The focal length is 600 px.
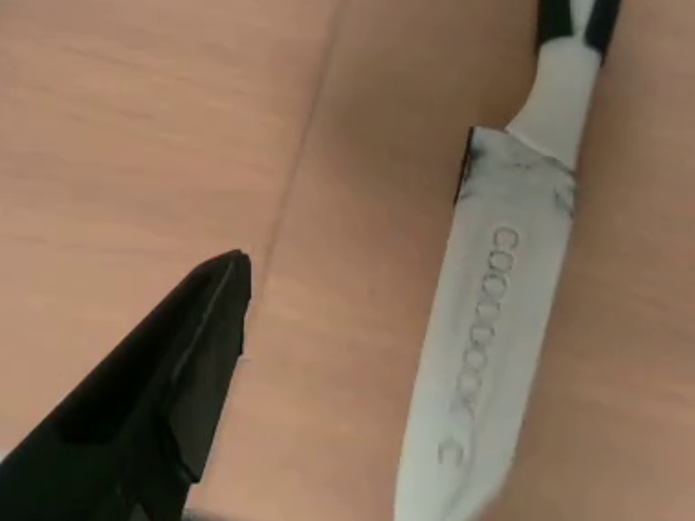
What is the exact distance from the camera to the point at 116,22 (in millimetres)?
277

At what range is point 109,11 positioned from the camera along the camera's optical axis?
0.278 m

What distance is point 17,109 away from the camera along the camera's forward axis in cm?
27.4

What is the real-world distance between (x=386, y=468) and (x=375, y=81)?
15.8cm

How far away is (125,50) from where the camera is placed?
27.4 cm

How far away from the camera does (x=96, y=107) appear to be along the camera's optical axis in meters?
0.271

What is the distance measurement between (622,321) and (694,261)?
0.039 meters

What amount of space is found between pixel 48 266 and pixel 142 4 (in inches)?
4.67

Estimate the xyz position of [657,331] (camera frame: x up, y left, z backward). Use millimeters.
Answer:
(-28, -123, -223)

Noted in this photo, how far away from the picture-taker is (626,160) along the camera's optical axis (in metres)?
0.236

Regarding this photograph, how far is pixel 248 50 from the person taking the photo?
0.267 meters

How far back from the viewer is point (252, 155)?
258 mm

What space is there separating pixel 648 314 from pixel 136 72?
0.773 ft

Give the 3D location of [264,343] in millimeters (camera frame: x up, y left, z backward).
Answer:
(-33, 31, -243)

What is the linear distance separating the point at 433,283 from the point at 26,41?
20.2cm

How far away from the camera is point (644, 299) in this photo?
8.88 inches

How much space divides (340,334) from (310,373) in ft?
0.062

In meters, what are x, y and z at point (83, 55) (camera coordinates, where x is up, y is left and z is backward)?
(0.086, 0.110, -0.276)
